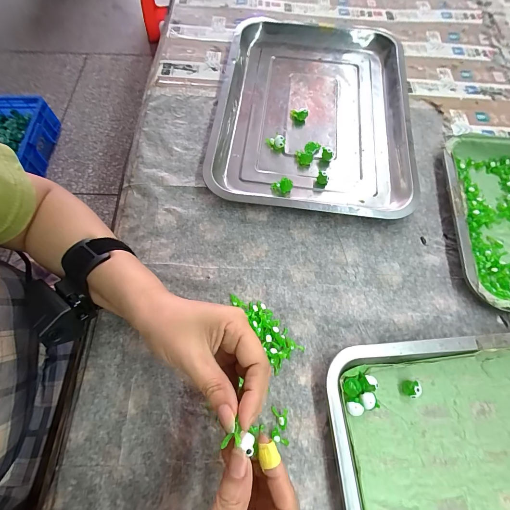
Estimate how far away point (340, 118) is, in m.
0.39
